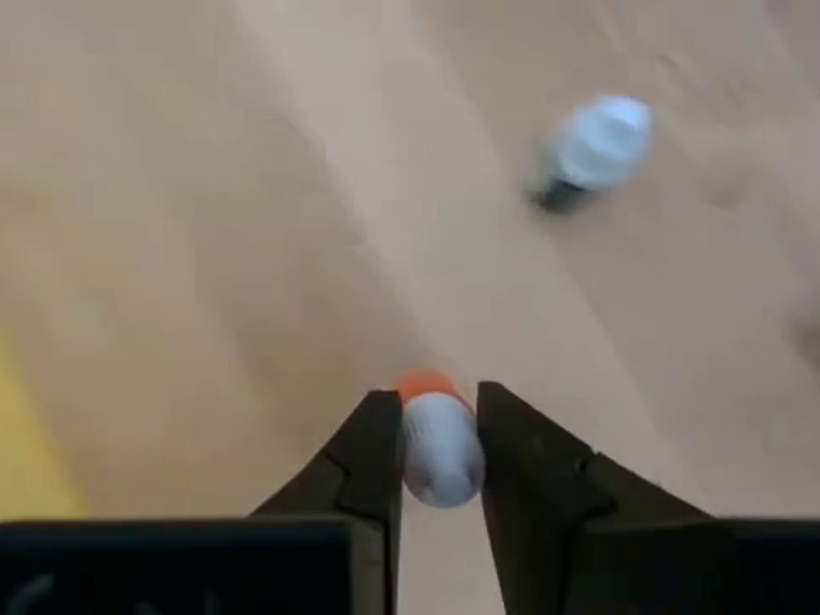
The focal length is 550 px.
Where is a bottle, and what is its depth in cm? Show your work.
Location: (598, 146)
Endpoints: (573, 115), (609, 187)
Apparent size = sqrt((609 - 573)^2 + (187 - 115)^2) = 80 px
True size: about 1.9 cm
Depth = focal length * true size / apparent size = 550 * 1.9 / 80 = 13.1 cm
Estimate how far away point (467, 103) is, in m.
0.166
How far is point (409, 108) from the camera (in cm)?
16.5
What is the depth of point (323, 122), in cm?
16.4
